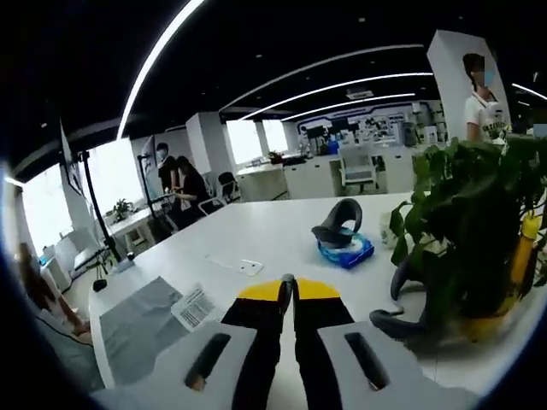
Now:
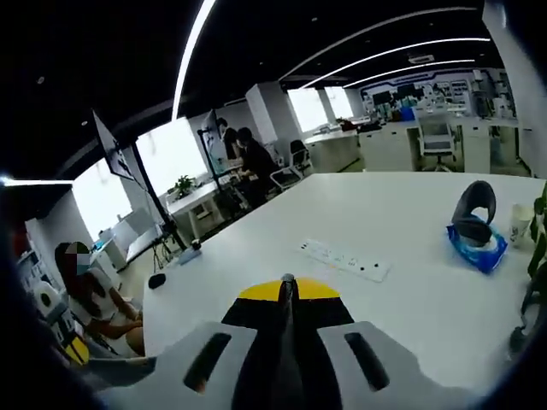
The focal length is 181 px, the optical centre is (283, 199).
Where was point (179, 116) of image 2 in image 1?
[123, 136]
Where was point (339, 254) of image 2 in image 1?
[230, 260]
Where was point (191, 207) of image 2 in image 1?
[128, 231]
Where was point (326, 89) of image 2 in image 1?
[264, 122]
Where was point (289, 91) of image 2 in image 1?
[227, 122]
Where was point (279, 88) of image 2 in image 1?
[219, 119]
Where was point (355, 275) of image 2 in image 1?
[236, 272]
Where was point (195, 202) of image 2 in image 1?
[131, 226]
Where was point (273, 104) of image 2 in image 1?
[211, 135]
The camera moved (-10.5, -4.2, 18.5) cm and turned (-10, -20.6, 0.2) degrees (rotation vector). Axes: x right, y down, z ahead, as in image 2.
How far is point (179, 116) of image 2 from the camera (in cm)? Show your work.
In image 1: (123, 136)
Lens distortion: too large to triangulate
Depth ~ 392.3 cm
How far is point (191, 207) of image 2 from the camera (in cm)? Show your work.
In image 1: (128, 231)
Lens distortion: too large to triangulate
Depth ~ 205.1 cm
